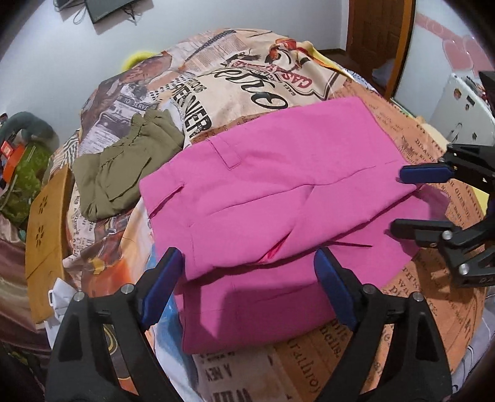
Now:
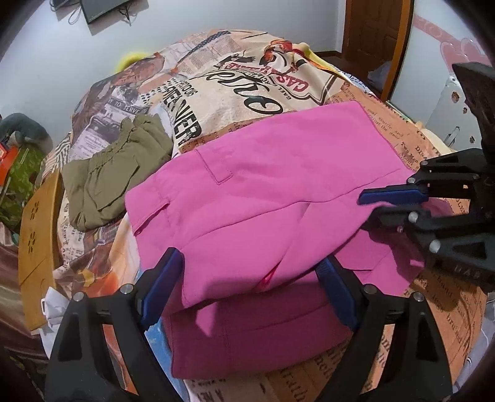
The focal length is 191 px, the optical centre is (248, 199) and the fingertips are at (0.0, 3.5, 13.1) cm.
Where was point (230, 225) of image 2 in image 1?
[240, 204]
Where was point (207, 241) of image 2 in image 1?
[218, 218]
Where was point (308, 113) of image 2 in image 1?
[312, 108]
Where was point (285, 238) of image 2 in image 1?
[292, 214]
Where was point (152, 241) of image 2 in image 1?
[166, 222]
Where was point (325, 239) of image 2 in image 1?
[330, 217]
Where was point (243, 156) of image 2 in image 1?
[252, 145]
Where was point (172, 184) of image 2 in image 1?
[186, 169]
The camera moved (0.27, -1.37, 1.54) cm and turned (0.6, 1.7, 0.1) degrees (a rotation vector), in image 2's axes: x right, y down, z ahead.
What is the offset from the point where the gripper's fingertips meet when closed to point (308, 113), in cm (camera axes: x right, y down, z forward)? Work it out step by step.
In image 1: (312, 108)
Lens distortion: too large to triangulate
Depth by eye ≈ 21.7 cm
Right of the camera ≈ 7.7 cm
Down from the camera ≈ -10.9 cm
From the fingertips = (right, down, depth) - fingertips = (7.7, -10.9, 21.7) - (0.0, 3.5, 13.1) = (7.7, -14.4, 8.6) cm
If I closed now, would that point be between the fingertips? no
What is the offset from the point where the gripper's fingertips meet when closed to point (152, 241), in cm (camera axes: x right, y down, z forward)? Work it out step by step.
In image 1: (166, 222)
Lens distortion: too large to triangulate
Depth by eye ≈ 13.7 cm
Right of the camera ≈ -7.8 cm
Down from the camera ≈ 3.4 cm
From the fingertips = (right, down, depth) - fingertips = (-7.8, 3.4, 13.7) - (0.0, 3.5, 13.1) = (-7.8, -0.1, 0.6) cm
If I closed now, would that point be between the fingertips? no
